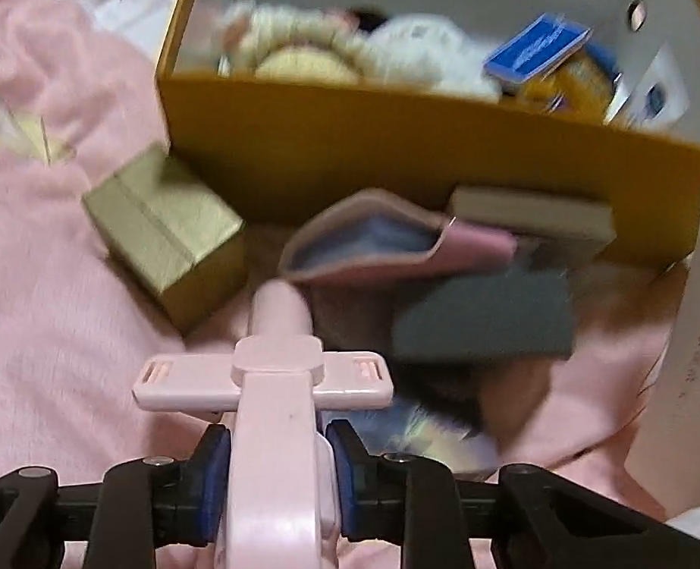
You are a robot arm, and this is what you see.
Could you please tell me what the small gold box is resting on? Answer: On the pink fabric.
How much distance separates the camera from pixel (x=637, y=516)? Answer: 76 mm.
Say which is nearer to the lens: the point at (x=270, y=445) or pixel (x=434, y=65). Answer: The point at (x=270, y=445).
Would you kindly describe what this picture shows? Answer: A black gripper holds a pale pink plastic object over pink fabric, with a gold box, an open pink pouch, a dark box and other items lying in front of a larger yellow-brown box filled with assorted things.
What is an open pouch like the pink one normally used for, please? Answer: It is normally used for holding and carrying small items.
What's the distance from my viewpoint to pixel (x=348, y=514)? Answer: 101 mm.
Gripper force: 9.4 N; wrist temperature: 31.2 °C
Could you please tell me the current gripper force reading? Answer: The gripper force reading is 9.4 N.
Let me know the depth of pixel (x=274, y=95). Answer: 200 mm.
